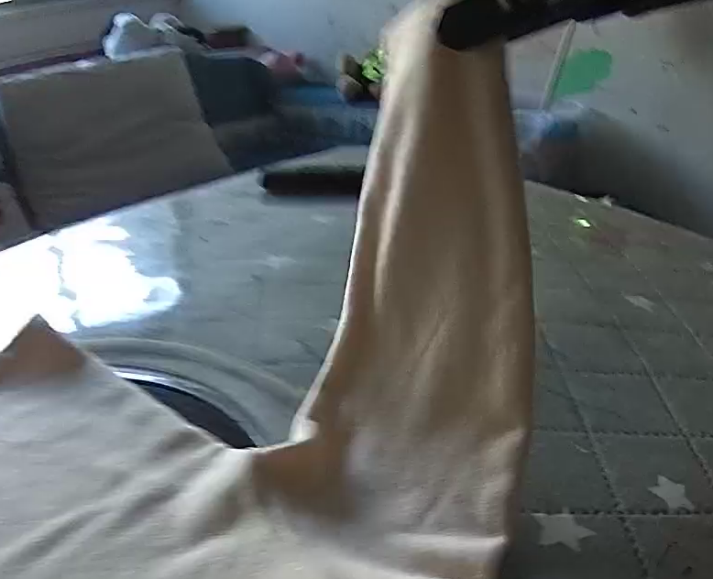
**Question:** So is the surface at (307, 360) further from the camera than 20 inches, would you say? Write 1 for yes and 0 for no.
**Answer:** 0

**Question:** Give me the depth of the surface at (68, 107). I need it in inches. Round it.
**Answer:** 69 inches

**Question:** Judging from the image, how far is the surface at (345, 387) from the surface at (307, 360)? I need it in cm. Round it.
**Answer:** 10 centimeters

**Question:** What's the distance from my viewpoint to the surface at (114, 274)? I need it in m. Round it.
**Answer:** 0.48 meters

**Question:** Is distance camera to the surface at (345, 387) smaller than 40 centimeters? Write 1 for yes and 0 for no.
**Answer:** 1

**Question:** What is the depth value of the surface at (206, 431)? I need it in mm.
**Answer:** 302 millimeters

